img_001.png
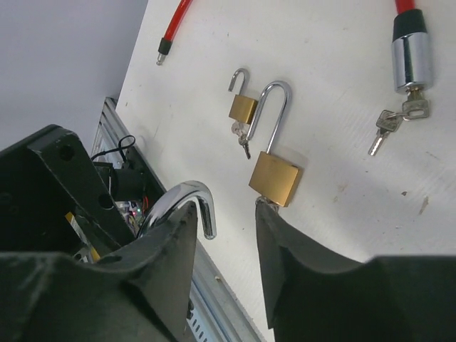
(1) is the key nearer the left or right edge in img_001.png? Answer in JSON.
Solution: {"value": "right"}
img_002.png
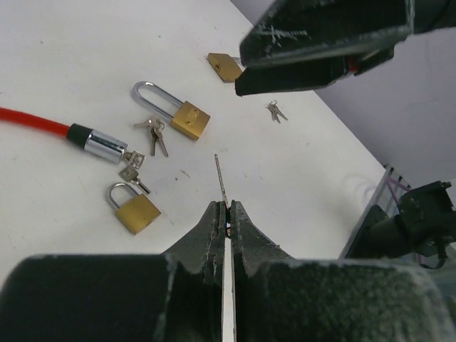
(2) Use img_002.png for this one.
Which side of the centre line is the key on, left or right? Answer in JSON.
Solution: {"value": "left"}
